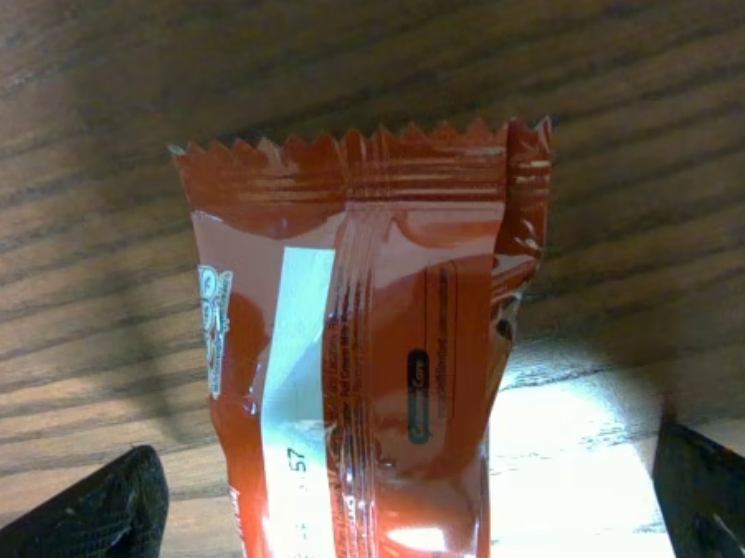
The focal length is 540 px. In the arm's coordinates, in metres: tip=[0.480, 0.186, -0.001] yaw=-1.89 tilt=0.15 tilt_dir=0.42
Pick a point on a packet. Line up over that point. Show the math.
Packet: pixel (370, 233)
Where the gripper would land: (395, 486)
Offset right in the image ≈ -0.001 m
Offset up in the image ≈ 0.048 m
Image right, in the arm's axes = (cos(yaw), sin(yaw)) = (cos(-1.89), sin(-1.89)) = (-0.314, -0.949)
Image up, in the arm's axes = (-sin(yaw), cos(yaw)) = (0.949, -0.314)
Move = offset right × image right + offset up × image up = -0.001 × (-0.314, -0.949) + 0.048 × (0.949, -0.314) = (0.046, -0.014) m
Goal = tip + move = (0.480, 0.186) + (0.046, -0.014) = (0.526, 0.172) m
Distance to move = √(0.046² + (-0.014)²) = 0.048 m
Already lined up (within 0.02 m)? 0.048 ≥ 0.02, so no
